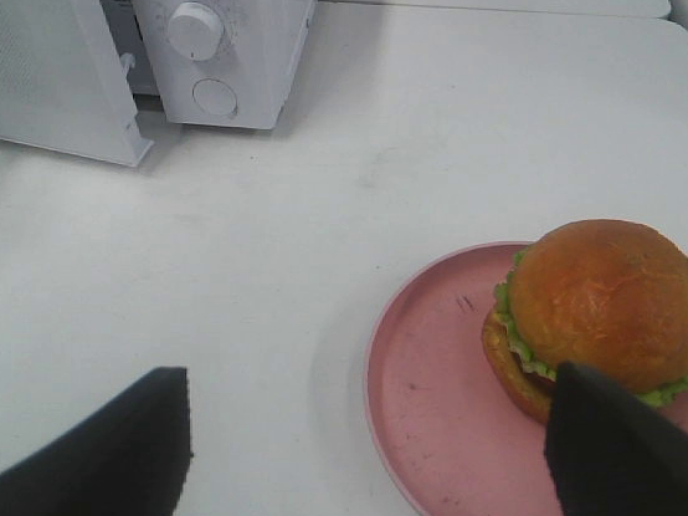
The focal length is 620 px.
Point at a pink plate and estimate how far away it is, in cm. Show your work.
Position in the image: (430, 397)
Endpoints: (373, 437), (519, 410)
Span in pixels = sqrt((519 - 373)^2 + (437 - 410)^2) = 148 px
Actual span ≈ 9.1 cm
Distance = focal length * actual span / span in pixels = 620 * 9.1 / 148 = 38.1 cm
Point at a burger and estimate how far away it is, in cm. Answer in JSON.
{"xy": [607, 306], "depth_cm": 31.1}
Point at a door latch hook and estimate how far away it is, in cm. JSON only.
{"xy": [127, 62], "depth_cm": 48.1}
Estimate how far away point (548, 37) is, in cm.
66.4
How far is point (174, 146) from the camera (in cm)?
53.7
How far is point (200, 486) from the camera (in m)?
0.346
